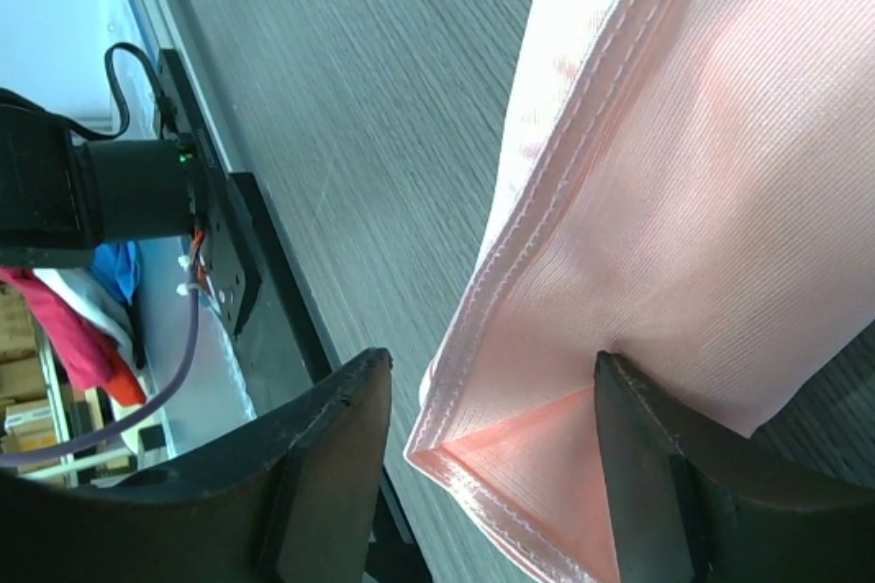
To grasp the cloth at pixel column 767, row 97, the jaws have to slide right.
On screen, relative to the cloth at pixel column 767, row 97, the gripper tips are lower.
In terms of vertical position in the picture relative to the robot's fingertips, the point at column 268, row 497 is further down.
